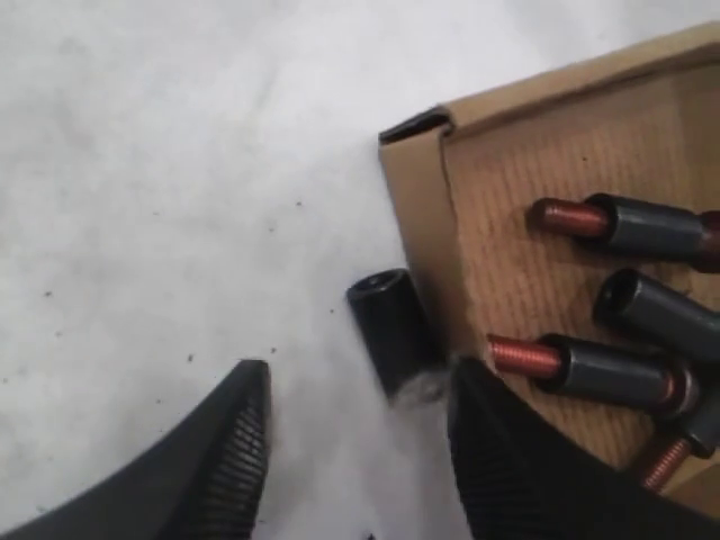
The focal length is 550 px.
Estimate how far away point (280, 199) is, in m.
0.15
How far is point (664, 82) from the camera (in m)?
0.18
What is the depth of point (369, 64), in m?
0.16
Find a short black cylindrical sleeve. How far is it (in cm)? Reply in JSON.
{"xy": [389, 325], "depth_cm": 13.8}
